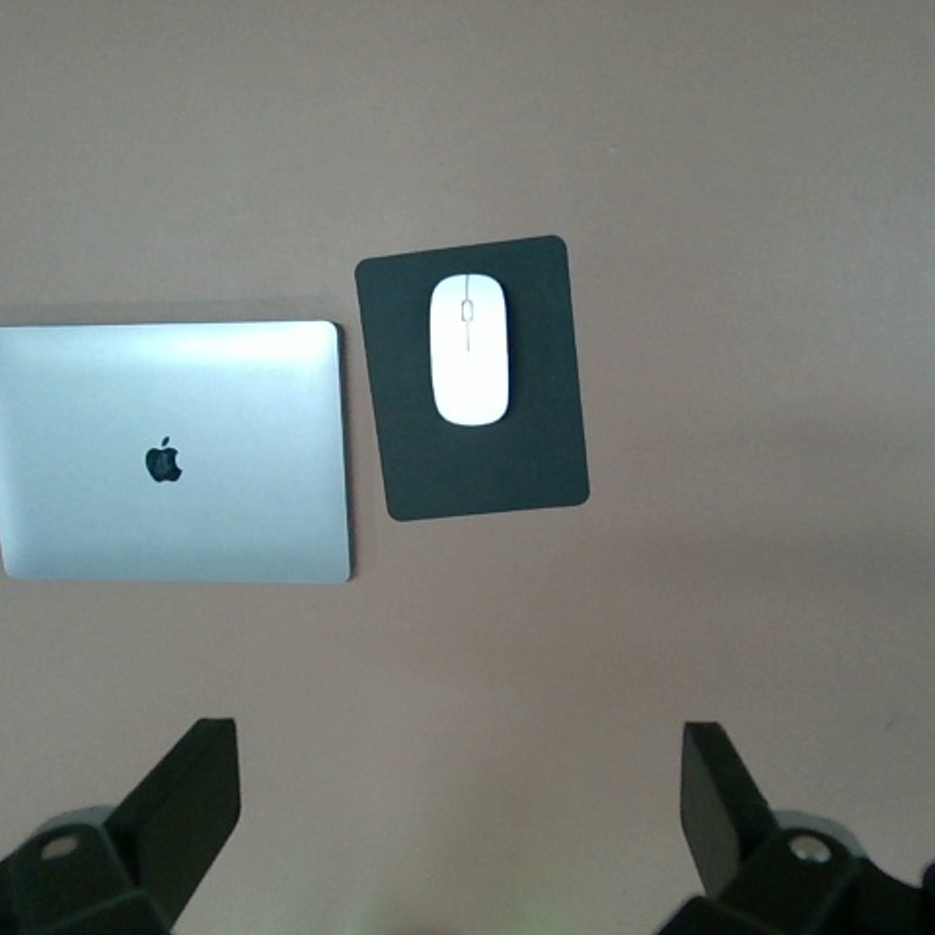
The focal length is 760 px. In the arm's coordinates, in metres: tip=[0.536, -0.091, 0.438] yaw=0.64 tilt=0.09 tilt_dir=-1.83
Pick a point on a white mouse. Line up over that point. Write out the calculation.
White mouse: pixel (468, 302)
Going straight down, the gripper lands at: (533, 473)
Offset right in the picture ≈ -0.046 m
Offset up in the picture ≈ 0.133 m
Picture right, in the arm's axes = (cos(yaw), sin(yaw)) = (cos(0.64), sin(0.64)) = (0.802, 0.597)
Picture up, in the arm's axes = (-sin(yaw), cos(yaw)) = (-0.597, 0.802)
Move = offset right · picture right + offset up · picture up = -0.046 · (0.802, 0.597) + 0.133 · (-0.597, 0.802) = (-0.116, 0.079) m
Target = tip + move = (0.536, -0.091) + (-0.116, 0.079) = (0.420, -0.012) m
Length of the move = √((-0.116)² + 0.079²) = 0.140 m
Already lined up (within 0.02 m)? 0.140 ≥ 0.02, so no
